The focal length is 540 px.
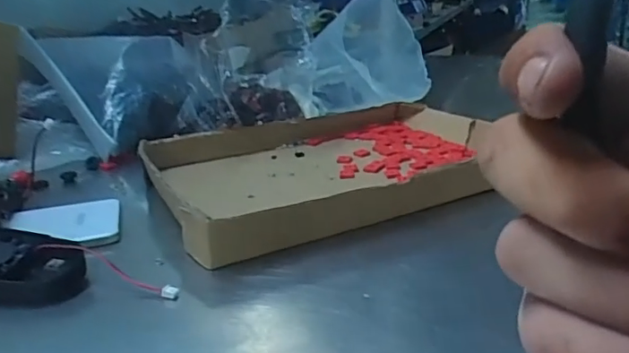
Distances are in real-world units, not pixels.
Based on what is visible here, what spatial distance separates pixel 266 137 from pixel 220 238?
0.261 meters

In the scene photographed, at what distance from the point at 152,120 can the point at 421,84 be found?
14.11 inches

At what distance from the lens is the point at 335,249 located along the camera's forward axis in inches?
14.86

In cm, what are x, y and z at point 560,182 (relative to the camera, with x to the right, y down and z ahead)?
(5.3, 0.1, 11.5)

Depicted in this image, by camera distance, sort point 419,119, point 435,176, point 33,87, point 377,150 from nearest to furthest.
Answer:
point 435,176, point 377,150, point 419,119, point 33,87

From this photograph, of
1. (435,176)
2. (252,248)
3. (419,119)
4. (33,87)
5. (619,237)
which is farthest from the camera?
(33,87)

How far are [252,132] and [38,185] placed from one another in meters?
0.219

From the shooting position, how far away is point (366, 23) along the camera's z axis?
74.2 centimetres

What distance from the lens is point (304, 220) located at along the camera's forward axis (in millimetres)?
374

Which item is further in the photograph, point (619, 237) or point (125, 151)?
point (125, 151)

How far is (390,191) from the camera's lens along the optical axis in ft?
1.300

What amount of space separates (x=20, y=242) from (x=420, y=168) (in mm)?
335

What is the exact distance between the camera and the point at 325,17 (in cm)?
137.7

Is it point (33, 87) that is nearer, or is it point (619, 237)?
point (619, 237)

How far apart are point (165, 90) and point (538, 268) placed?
22.50 inches

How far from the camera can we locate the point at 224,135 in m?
0.576

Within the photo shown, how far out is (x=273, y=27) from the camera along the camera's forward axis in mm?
1013

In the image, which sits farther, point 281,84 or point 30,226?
point 281,84

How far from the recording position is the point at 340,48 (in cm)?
70.3

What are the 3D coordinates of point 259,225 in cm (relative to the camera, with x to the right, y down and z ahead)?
(-3.7, 3.3, 36.0)

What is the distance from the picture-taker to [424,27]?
5.336 ft

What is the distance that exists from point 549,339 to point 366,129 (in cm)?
50.5

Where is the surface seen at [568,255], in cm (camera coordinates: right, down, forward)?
(5.7, 1.8, 12.2)
